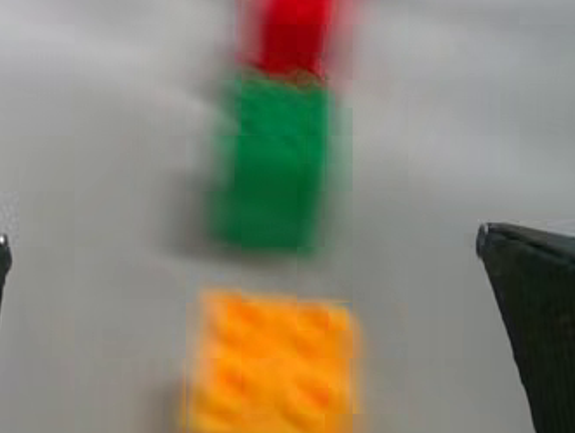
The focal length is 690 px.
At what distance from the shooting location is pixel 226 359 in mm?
132

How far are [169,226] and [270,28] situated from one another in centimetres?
7.0

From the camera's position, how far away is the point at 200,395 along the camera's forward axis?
127 mm

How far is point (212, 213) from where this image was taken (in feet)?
0.658

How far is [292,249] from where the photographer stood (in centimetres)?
18.9

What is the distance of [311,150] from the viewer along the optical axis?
0.574 ft

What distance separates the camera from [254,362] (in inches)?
5.19

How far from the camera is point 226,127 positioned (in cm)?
17.9

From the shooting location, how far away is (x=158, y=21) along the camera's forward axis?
0.260m

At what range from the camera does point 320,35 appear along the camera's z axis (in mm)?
214

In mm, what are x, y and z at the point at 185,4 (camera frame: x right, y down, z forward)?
(-41, -84, 270)

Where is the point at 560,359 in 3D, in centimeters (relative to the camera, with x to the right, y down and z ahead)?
(3.2, 1.7, 8.7)

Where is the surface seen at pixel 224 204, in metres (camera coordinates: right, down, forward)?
(-0.017, -0.003, 0.182)
